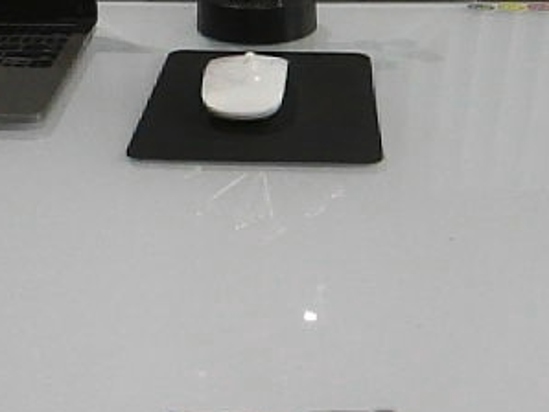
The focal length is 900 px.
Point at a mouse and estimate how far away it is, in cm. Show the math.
Pixel: (242, 83)
Endpoints: (204, 80), (282, 91)
Size in pixels = sqrt((282 - 204)^2 + (91 - 80)^2) = 79 px
Actual size: about 5.6 cm
Distance = focal length * actual size / size in pixels = 900 * 5.6 / 79 = 63.8 cm
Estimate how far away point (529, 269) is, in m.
0.465
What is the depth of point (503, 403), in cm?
37.5
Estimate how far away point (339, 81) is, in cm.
68.9
